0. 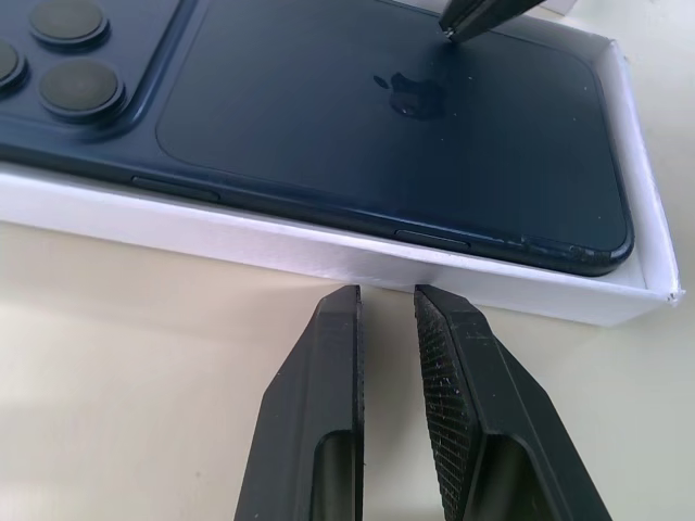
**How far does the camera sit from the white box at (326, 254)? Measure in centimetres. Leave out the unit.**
9.1

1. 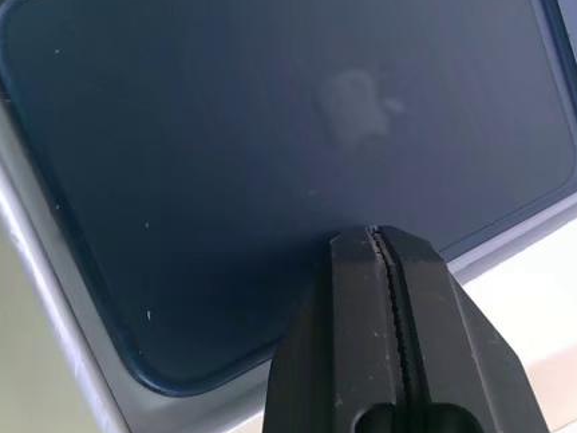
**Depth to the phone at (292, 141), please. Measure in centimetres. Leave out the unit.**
9.8

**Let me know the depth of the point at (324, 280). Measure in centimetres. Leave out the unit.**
7.5

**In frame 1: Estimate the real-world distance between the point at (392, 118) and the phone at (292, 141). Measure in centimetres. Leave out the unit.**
2.2

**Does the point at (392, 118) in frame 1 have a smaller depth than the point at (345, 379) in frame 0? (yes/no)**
No.

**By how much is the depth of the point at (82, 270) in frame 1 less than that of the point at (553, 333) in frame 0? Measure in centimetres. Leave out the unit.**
2.6

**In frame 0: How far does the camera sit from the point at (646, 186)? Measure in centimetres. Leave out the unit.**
11.0

